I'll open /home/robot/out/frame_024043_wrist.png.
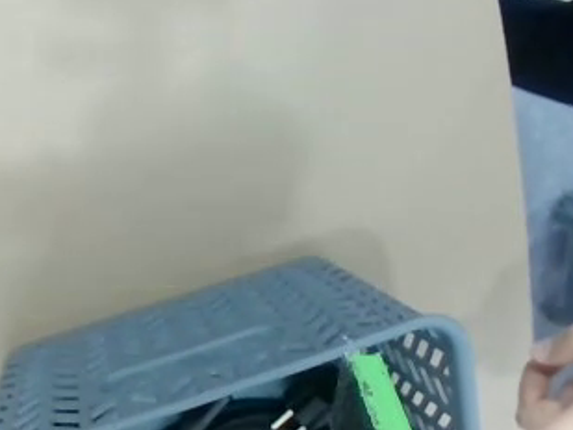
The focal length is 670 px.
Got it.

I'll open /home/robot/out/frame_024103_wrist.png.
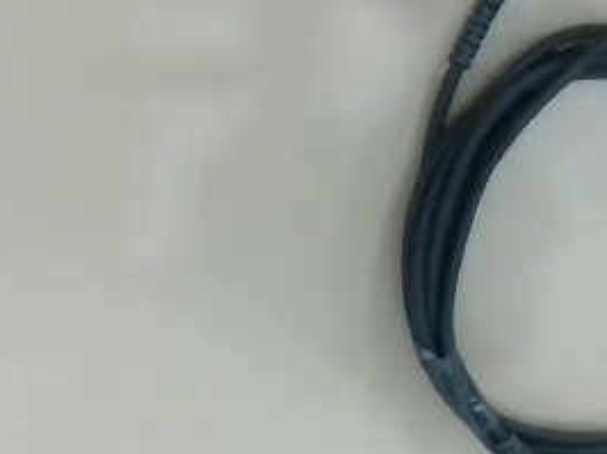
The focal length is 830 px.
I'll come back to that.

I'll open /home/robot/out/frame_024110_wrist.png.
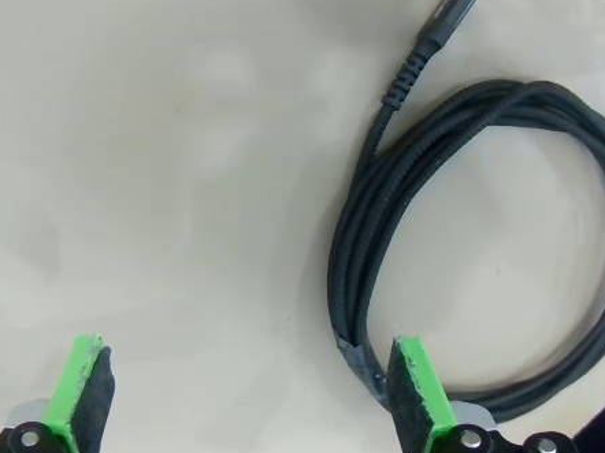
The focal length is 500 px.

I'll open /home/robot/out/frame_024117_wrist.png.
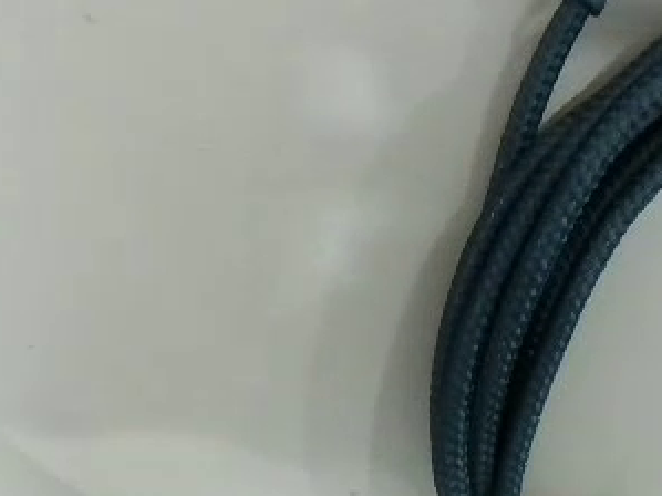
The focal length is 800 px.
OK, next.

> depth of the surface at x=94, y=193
Approximately 11.6 cm.
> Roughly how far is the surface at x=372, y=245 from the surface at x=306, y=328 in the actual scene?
Approximately 1.7 cm.
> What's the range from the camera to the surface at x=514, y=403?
Approximately 11.4 cm.
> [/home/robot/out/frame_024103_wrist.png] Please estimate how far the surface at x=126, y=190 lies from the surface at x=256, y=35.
Approximately 5.6 cm.
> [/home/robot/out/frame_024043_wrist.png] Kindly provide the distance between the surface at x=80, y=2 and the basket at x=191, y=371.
Approximately 18.7 cm.
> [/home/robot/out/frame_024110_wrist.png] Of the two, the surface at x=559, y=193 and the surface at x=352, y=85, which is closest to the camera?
The surface at x=352, y=85.
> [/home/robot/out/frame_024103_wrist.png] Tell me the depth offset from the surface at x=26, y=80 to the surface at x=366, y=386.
Approximately 4.1 cm.
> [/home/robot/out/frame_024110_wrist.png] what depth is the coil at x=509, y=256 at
Approximately 19.5 cm.
